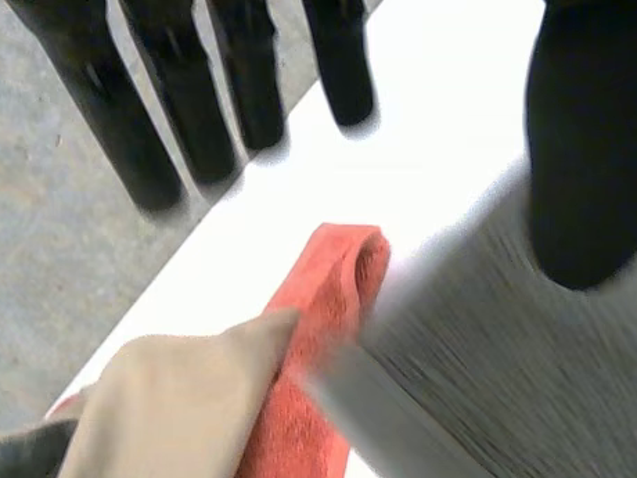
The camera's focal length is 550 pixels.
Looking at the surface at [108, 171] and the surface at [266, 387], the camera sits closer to the surface at [266, 387].
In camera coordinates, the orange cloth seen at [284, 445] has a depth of 20.8 cm.
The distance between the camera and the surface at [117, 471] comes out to 20.3 cm.
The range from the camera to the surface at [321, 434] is 20.8 cm.
